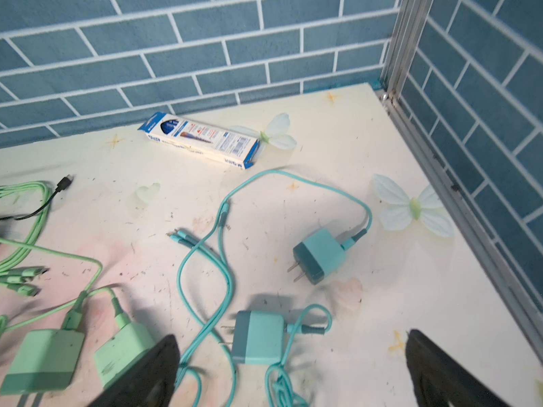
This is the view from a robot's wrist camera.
the surface at (x=165, y=277) camera distance - 10.8 inches
the surface at (x=435, y=79) depth (from camera) - 13.9 inches
estimated depth of the surface at (x=371, y=29) - 15.1 inches
more distant of the surface at (x=138, y=229) / the surface at (x=367, y=351) - The surface at (x=138, y=229)
point-to-point distance the surface at (x=367, y=351)–the surface at (x=435, y=79) - 15.3 inches
nearer item, the surface at (x=281, y=328) vs the surface at (x=374, y=183) - The surface at (x=281, y=328)
